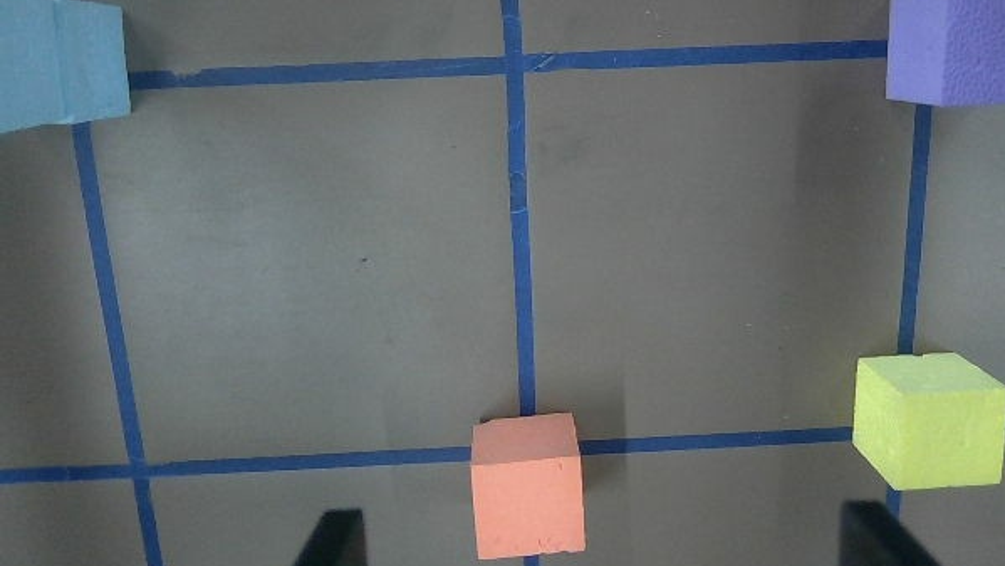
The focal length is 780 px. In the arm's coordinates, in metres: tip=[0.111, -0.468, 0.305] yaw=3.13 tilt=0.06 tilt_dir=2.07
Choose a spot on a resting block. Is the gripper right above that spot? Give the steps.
Resting block: at (967, 44)
Spot straight below the gripper: (545, 254)
Error right in the image ≈ 0.209 m
Error up in the image ≈ 0.110 m
Image right, in the arm's axes = (cos(yaw), sin(yaw)) = (cos(3.13), sin(3.13)) = (-1.000, 0.012)
Image up, in the arm's axes = (-sin(yaw), cos(yaw)) = (-0.012, -1.000)
Move = error right * image right + error up * image up = 0.209 * (-1.000, 0.012) + 0.110 * (-0.012, -1.000) = (-0.210, -0.107) m
Goal = tip + move = (0.111, -0.468) + (-0.210, -0.107) = (-0.099, -0.575) m
Distance to move = sqrt((-0.210)^2 + (-0.107)^2) = 0.236 m
Lined up (within 0.02 m)? 0.236 >= 0.02, so no
